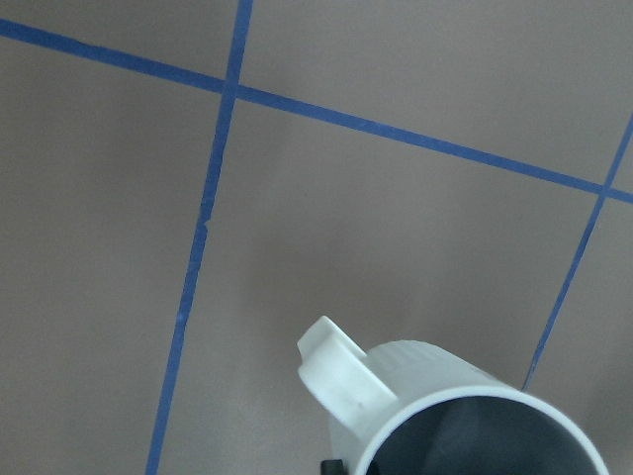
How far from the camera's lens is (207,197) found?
35.4 cm

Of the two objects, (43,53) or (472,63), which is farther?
(472,63)

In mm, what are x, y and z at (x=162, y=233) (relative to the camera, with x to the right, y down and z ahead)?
(-118, -5, 352)

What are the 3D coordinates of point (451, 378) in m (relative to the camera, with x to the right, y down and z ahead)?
(0.052, 0.053, 0.176)

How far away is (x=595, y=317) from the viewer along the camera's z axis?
52.8 cm

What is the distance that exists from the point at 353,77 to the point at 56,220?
24.4cm

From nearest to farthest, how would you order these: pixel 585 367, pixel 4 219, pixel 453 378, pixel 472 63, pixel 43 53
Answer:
pixel 453 378 → pixel 43 53 → pixel 4 219 → pixel 472 63 → pixel 585 367

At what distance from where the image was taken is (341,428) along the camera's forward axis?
169mm

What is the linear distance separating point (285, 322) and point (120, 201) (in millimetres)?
170

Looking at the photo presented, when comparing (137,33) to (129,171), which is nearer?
(137,33)

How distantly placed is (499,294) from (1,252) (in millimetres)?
441

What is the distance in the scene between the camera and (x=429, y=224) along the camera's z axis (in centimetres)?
42.2

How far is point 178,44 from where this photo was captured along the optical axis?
1.038ft

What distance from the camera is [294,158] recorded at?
14.38 inches

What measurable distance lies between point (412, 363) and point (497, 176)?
0.287m

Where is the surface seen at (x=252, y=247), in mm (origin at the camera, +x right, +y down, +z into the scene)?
(-53, 7, 378)

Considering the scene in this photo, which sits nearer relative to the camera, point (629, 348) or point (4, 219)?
point (4, 219)

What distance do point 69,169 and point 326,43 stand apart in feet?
0.679

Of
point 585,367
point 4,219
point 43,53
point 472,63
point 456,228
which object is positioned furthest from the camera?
point 585,367

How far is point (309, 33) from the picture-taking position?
33.9 cm

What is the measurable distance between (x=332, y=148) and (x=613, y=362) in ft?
1.510

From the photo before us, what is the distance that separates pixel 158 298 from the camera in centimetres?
36.7

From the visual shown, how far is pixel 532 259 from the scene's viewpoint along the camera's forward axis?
1.550 ft
